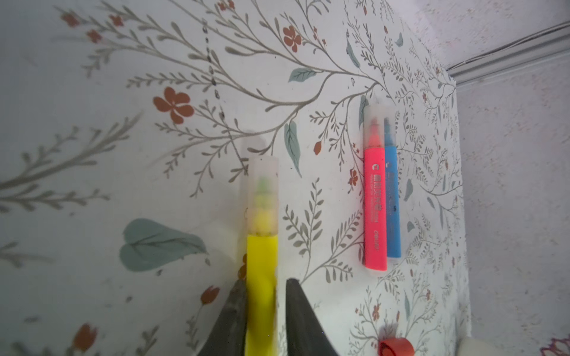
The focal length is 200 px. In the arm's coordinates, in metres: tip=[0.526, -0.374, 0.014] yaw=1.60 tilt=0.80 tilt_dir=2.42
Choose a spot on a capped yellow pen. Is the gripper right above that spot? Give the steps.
Capped yellow pen: pixel (262, 256)
Going straight down, the gripper lands at: (266, 291)
Error right in the image ≈ -0.005 m
Error up in the image ≈ 0.017 m
Image right, in the arm's axes = (cos(yaw), sin(yaw)) = (cos(1.60), sin(1.60)) = (-0.029, 1.000)
Image up, in the arm's axes = (-sin(yaw), cos(yaw)) = (-1.000, -0.029)
Move = error right * image right + error up * image up = -0.005 * (-0.029, 1.000) + 0.017 * (-1.000, -0.029) = (-0.017, -0.005) m
Target = tip + move = (0.526, -0.374) + (-0.017, -0.005) = (0.509, -0.379) m
Length of the move = sqrt((-0.017)^2 + (-0.005)^2) = 0.018 m
Lined up (within 0.02 m)? 0.018 < 0.02, so yes
